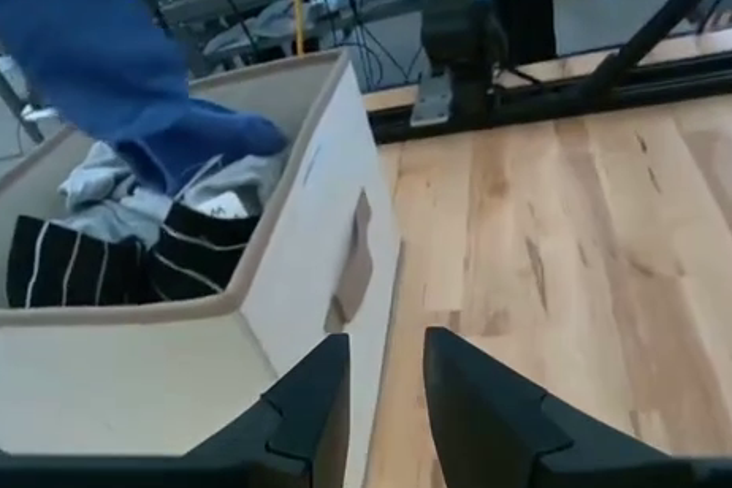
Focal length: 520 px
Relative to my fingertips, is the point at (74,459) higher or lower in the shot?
The point at (74,459) is lower in the shot.
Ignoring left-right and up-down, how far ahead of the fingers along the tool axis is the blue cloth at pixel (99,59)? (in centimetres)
About 25.7 centimetres.
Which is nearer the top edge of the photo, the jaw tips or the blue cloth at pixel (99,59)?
The blue cloth at pixel (99,59) is nearer the top of the photo than the jaw tips.
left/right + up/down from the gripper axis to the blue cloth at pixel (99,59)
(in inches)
The gripper should go 6.7 inches left and 2.8 inches up.
